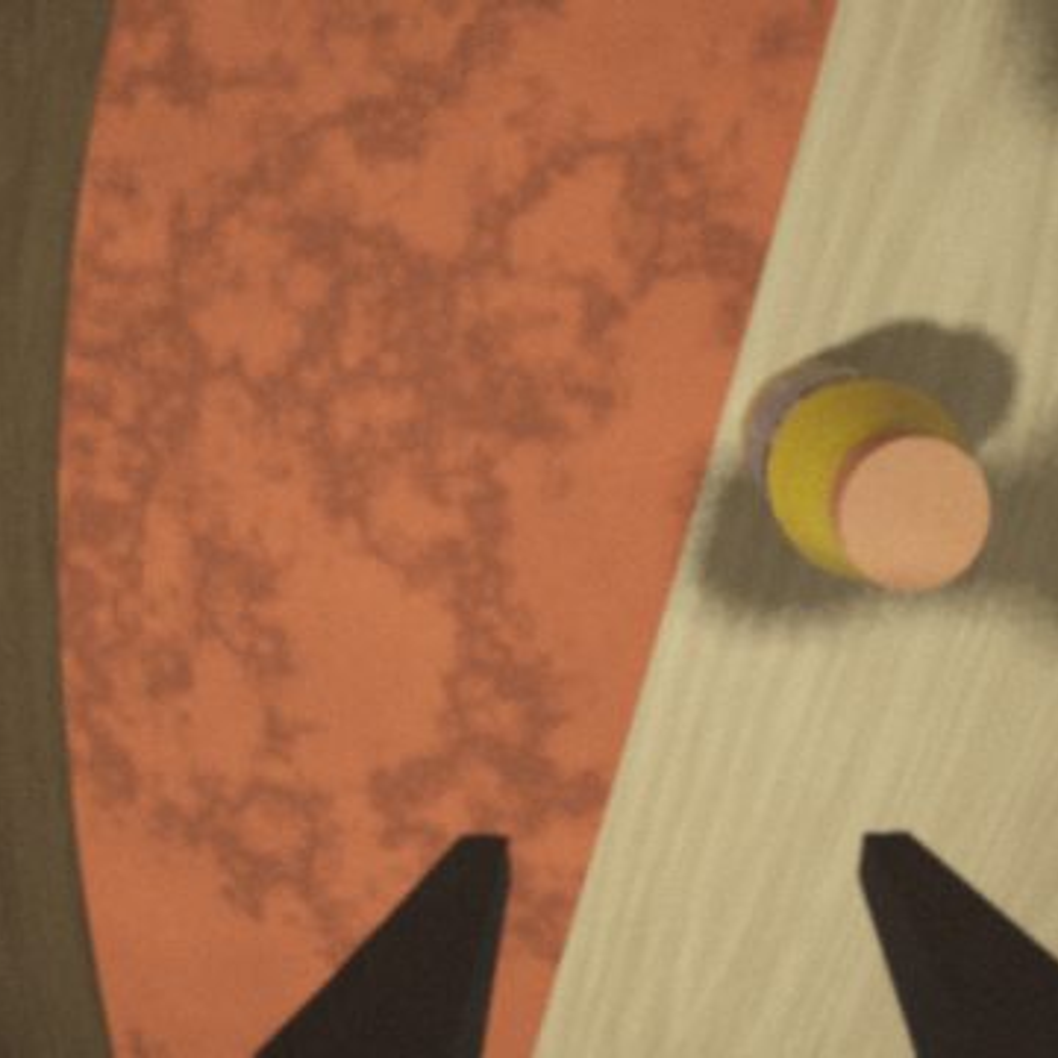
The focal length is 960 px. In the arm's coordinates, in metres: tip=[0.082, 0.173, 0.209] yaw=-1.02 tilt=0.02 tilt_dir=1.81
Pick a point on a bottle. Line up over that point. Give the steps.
Bottle: pixel (865, 474)
Where the gripper would land: (668, 591)
Error right in the picture ≈ 0.033 m
Error up in the picture ≈ 0.058 m
Picture right, in the arm's axes = (cos(yaw), sin(yaw)) = (cos(-1.02), sin(-1.02)) = (0.523, -0.852)
Picture up, in the arm's axes = (-sin(yaw), cos(yaw)) = (0.852, 0.523)
Move = error right · picture right + error up · picture up = 0.033 · (0.523, -0.852) + 0.058 · (0.852, 0.523) = (0.067, 0.002) m
Goal = tip + move = (0.082, 0.173) + (0.067, 0.002) = (0.149, 0.175) m
Distance to move = √(0.067² + 0.002²) = 0.067 m
Lined up before the move (within 0.02 m)? 0.067 ≥ 0.02, so no
